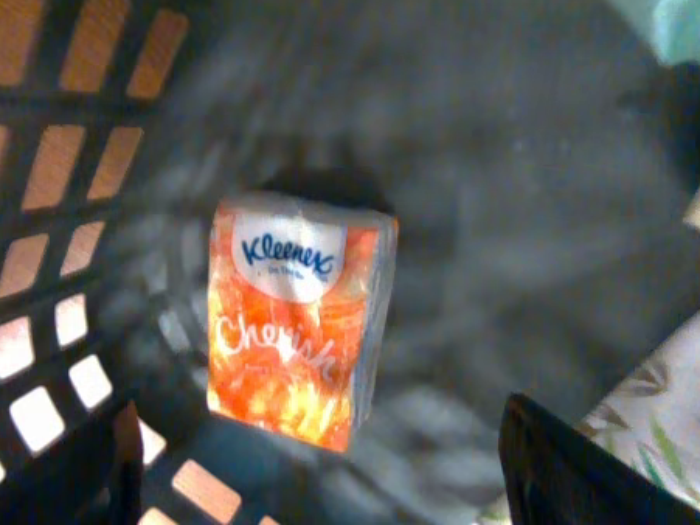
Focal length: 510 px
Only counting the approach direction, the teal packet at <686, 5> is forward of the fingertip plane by 41 mm.
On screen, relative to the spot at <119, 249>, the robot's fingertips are lower.
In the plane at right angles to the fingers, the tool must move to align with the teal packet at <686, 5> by 74 mm right and 71 mm up.
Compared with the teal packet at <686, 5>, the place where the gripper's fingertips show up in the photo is lower.
